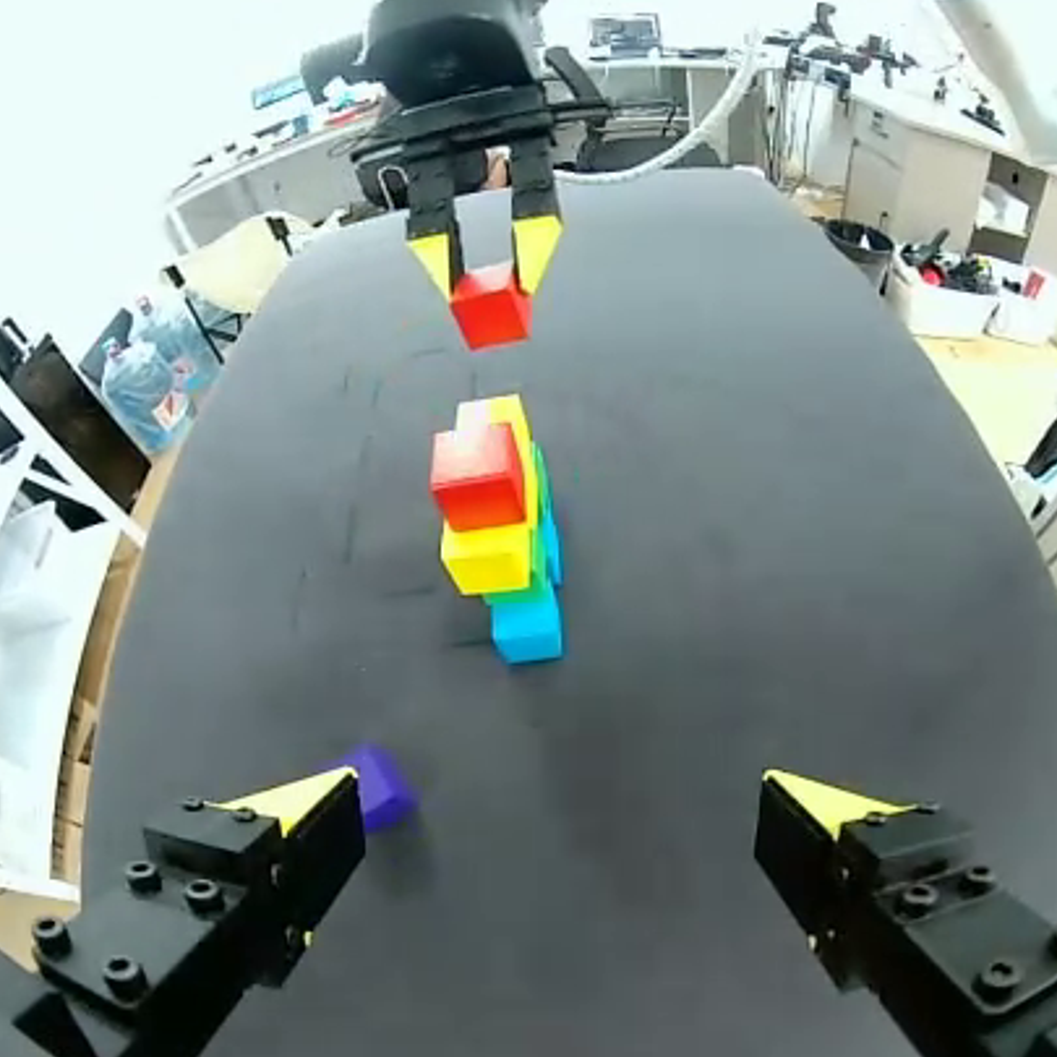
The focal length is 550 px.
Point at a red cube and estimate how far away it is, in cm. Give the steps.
Location: (476, 481)
Edge pixels: (469, 428), (483, 526)
Size in the image = √((483 − 469)² + (526 − 428)²) = 99 px
True size ≈ 3.9 cm
Depth = focal length × true size / size in the image = 550 × 3.9 / 99 = 21.7 cm
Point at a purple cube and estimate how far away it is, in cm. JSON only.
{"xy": [384, 794], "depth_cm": 23.0}
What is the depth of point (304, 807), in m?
0.08
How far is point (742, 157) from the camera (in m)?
2.10
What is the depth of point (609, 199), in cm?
56.5
